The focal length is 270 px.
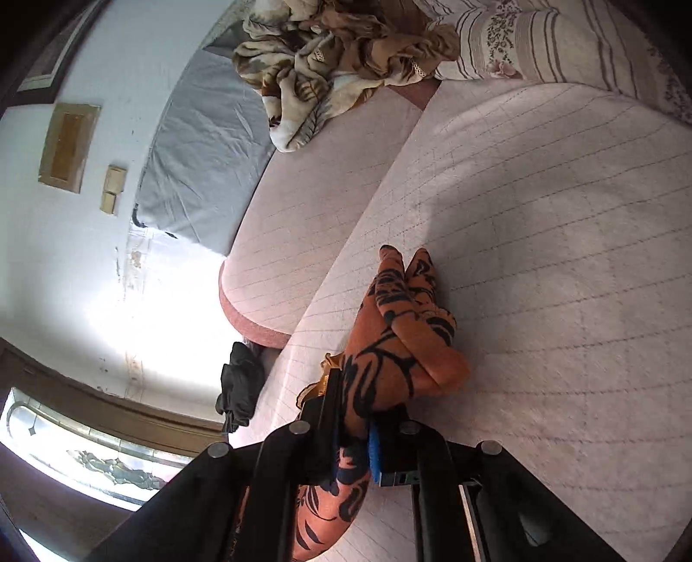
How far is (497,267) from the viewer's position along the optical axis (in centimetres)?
22.3

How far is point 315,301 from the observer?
0.586 meters

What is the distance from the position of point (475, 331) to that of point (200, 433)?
4.754ft

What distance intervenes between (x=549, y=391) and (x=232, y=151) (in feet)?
2.426

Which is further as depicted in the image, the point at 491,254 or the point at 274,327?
the point at 274,327

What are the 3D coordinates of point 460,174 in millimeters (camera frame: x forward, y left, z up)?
(291, -139, 165)

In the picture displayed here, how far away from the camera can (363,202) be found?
0.521 metres

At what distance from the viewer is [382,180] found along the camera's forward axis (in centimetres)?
49.4

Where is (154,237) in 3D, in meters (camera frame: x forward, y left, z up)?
(0.715, 0.672, 0.228)

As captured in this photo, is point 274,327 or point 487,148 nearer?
point 487,148

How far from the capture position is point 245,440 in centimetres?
71.3

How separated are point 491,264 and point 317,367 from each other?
1.154 ft

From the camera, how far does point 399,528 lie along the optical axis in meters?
0.203

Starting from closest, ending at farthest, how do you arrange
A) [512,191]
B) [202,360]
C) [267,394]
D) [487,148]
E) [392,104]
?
[512,191] → [487,148] → [392,104] → [267,394] → [202,360]

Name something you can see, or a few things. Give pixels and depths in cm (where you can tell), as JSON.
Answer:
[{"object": "bed cover", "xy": [540, 281], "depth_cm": 18.0}, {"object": "orange garment", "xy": [403, 341]}]

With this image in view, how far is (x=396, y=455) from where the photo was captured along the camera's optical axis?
0.076 m

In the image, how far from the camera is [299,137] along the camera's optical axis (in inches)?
17.57

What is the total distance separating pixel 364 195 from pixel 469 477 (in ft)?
1.728
